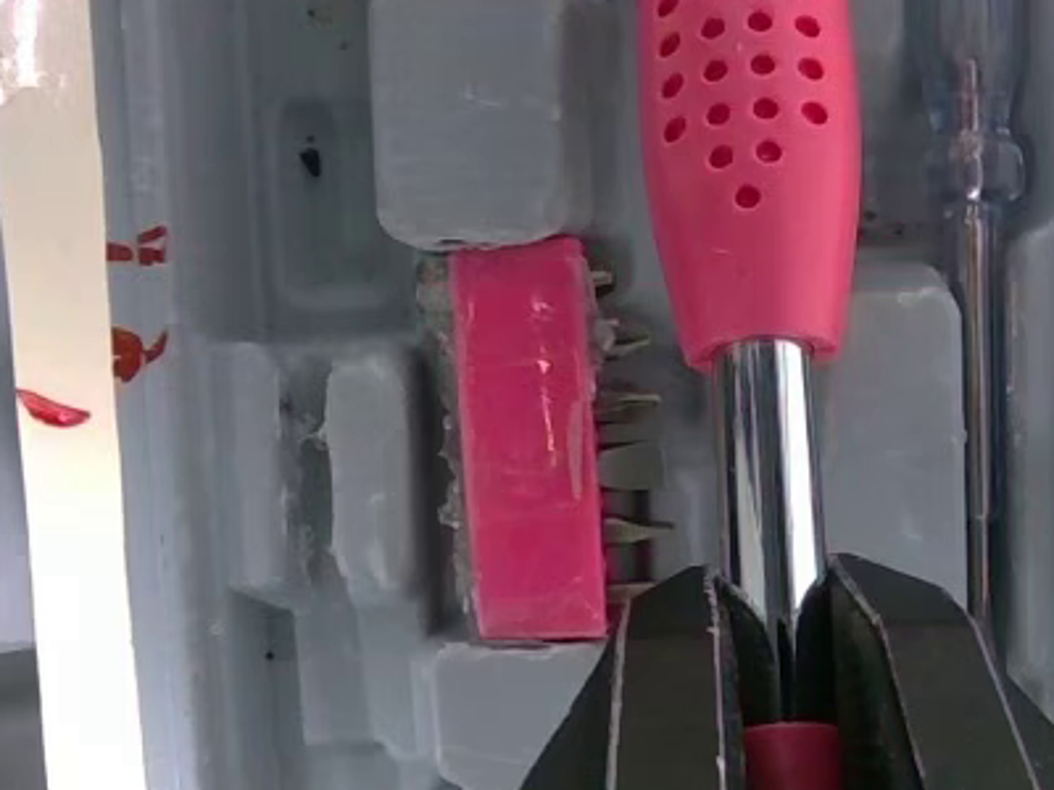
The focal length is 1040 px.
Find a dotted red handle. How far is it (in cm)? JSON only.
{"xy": [749, 59], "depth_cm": 10.1}
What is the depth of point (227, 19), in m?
0.12
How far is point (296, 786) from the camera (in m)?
0.14
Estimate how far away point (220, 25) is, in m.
0.12
